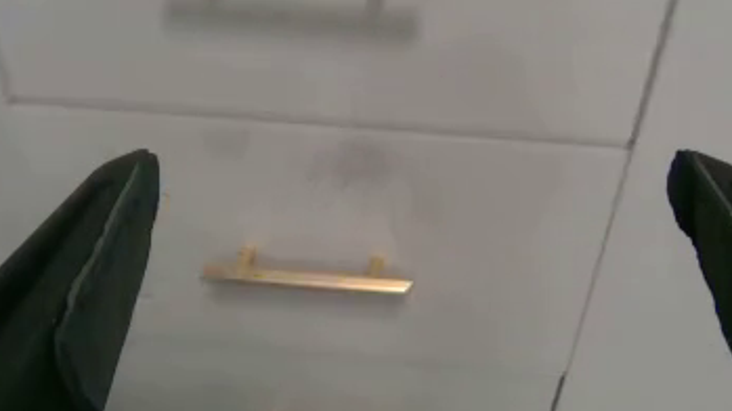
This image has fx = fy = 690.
**camera to the point at x=246, y=152 distance pls
(Unit: centimeters) Just the number.**
43.9

**Which one is deeper in the image, the point at x=596, y=70 or the point at x=410, y=298?**
point at x=410, y=298

**Check whether the point at x=554, y=30 lies at a greater depth than the point at x=275, y=328. True or false?**
false

**I need to know if the point at x=691, y=384 is closer than 100 cm to the camera. True or false?**
true

**Guess how far the point at x=403, y=309 is from the lens. (Unit: centimeters) Just the number.**
52.6

**How far is the point at x=410, y=298 away from the point at x=403, y=309, in centimeters? Just the number.**
1.3

